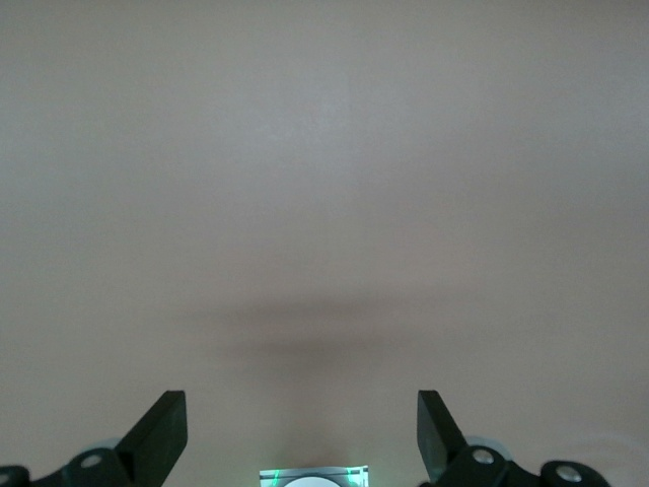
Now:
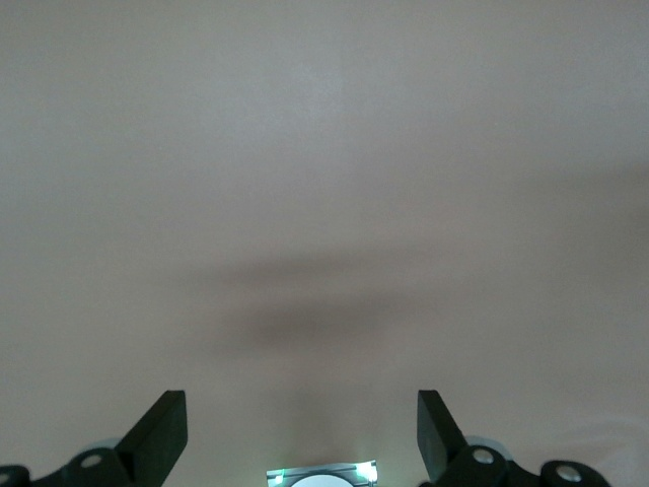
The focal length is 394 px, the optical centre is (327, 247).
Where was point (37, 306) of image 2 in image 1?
[54, 295]
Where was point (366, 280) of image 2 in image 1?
[365, 285]
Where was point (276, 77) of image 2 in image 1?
[289, 93]
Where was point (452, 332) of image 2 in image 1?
[447, 339]
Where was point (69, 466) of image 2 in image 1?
on the gripper
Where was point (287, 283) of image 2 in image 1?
[290, 284]
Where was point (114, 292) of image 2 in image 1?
[126, 285]
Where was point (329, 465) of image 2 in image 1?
[322, 468]
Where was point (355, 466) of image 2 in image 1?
[347, 470]
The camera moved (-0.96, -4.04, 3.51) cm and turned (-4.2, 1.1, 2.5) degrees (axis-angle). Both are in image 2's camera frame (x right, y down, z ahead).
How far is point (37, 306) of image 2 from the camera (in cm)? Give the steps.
In image 1: (54, 295)
Lens distortion: small
Without the rotation = (54, 295) rotated by (4.2, -1.1, -2.5) degrees = (46, 278)
Disparity in y = 278 - 306 = -28 px
Pixels from centre = 278 - 247 = 31 px
Depth = (focal length × move down - pixels from centre × move ahead) / disparity = (394 × (-4.04) - 31 × 3.51) / (-28) = (-1591.76 - 108.81) / (-28) = -1700.57 / (-28) = 60.7 cm
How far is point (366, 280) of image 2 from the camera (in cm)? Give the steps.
In image 1: (365, 285)
Lens distortion: small
Without the rotation = (365, 285) rotated by (4.2, -1.1, -2.5) degrees = (358, 254)
Disparity in y = 254 - 280 = -26 px
Pixels from centre = 254 - 247 = 7 px
Depth = (focal length × move down - pixels from centre × move ahead) / disparity = (394 × (-4.04) - 7 × 3.51) / (-26) = (-1591.76 - 24.57) / (-26) = -1616.33 / (-26) = 62.2 cm
